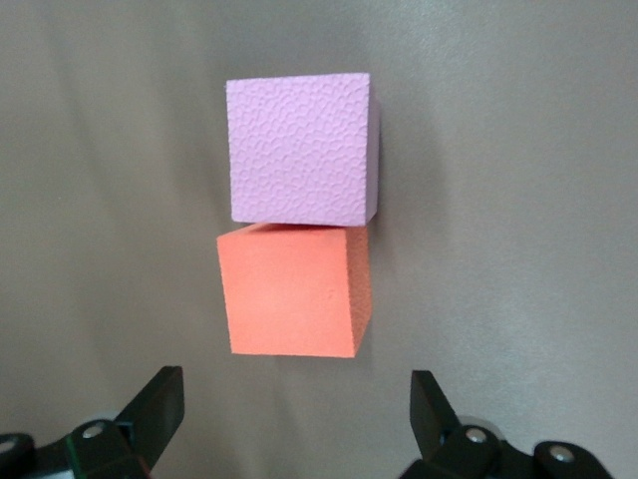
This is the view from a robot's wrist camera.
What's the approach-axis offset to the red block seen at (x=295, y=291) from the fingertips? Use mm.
16 mm

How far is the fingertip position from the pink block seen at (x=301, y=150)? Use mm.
101 mm

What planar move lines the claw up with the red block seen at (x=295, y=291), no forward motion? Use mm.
left 2 mm / up 39 mm

